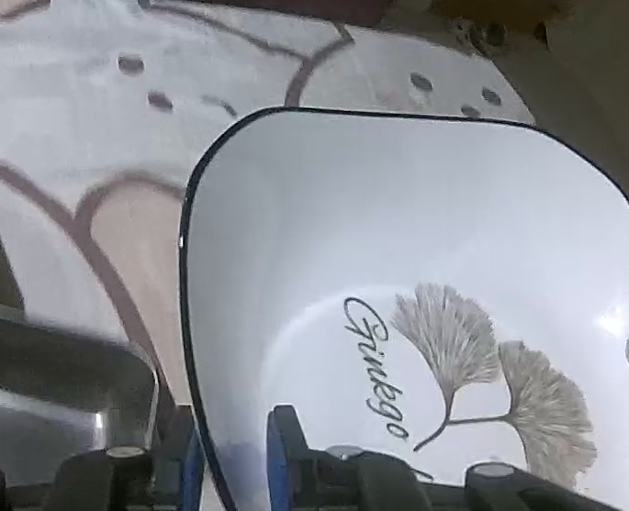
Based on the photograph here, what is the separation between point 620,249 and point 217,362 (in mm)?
153

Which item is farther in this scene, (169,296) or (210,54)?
(210,54)

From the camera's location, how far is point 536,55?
9.217ft

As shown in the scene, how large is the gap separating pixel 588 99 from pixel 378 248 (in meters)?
2.906

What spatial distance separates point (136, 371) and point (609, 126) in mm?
2811

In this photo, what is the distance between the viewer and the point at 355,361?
19.7 centimetres

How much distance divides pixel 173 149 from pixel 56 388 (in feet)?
0.654

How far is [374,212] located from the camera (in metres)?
0.209

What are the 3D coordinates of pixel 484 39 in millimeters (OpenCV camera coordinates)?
(686, -849, 2579)

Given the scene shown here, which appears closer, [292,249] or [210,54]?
[292,249]

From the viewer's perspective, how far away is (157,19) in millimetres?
533

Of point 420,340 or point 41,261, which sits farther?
point 41,261

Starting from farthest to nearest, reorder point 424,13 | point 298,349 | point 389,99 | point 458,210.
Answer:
point 424,13
point 389,99
point 458,210
point 298,349

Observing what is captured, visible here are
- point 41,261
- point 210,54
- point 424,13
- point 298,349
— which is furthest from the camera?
point 424,13

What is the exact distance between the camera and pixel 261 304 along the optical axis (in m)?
0.184

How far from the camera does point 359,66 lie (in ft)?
1.996

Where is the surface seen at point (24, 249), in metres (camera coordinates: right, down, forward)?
(-0.160, -0.004, 0.357)

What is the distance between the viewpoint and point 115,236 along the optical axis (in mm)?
387

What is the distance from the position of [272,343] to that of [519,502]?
0.349ft

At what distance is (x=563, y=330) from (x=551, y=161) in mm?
59

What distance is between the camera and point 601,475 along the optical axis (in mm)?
209

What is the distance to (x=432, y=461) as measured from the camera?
192 mm

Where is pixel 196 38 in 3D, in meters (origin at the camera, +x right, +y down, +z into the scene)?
(-0.094, -0.177, 0.536)
